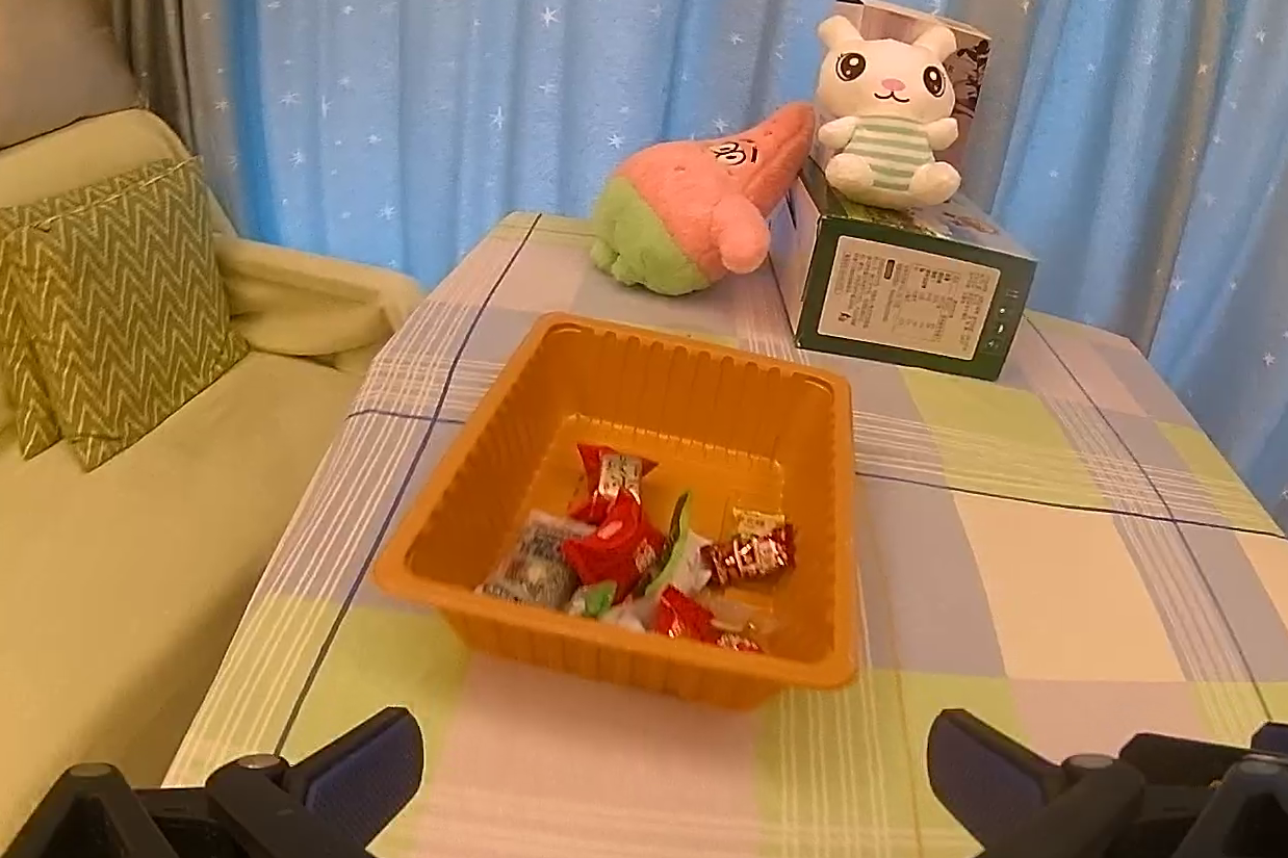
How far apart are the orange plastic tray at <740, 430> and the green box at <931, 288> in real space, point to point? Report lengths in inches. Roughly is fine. approx 10 inches
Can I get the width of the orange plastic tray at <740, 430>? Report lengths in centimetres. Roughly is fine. It's about 22 centimetres across.
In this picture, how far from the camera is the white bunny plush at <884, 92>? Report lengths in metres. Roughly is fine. Approximately 0.58 metres.
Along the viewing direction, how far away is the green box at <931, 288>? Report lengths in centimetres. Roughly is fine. Its depth is about 64 centimetres.
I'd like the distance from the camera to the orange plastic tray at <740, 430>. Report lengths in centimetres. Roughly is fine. Around 54 centimetres.
